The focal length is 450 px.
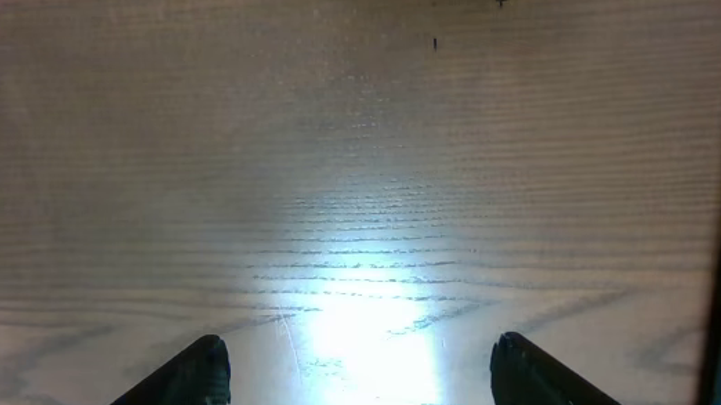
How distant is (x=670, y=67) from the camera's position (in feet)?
0.740

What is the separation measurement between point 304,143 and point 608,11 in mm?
166

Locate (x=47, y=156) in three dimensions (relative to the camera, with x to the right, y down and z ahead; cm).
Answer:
(-16.8, -2.5, 23.9)

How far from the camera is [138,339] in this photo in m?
0.267

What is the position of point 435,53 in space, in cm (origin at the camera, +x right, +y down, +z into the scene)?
(3.8, -7.5, 22.5)

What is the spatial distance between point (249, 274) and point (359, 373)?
0.090m

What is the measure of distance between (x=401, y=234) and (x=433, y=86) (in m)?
0.081

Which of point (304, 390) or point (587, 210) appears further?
point (304, 390)

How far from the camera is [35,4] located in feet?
0.722

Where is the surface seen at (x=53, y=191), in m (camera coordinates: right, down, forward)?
(-0.169, -0.006, 0.244)

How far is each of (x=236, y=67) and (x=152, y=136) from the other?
0.059 m

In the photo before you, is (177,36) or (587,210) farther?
(587,210)

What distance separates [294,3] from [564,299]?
218mm

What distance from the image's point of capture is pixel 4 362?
0.271m

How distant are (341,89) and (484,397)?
0.202 m

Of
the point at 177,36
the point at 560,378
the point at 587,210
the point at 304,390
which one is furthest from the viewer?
the point at 304,390

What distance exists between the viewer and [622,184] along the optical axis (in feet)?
0.791

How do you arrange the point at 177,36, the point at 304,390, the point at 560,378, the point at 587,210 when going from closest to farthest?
1. the point at 560,378
2. the point at 177,36
3. the point at 587,210
4. the point at 304,390

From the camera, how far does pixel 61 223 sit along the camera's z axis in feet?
0.816

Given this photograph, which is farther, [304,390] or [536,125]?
[304,390]

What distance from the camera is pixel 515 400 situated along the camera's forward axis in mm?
83

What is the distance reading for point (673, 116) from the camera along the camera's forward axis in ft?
0.761

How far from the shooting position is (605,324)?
26.2cm
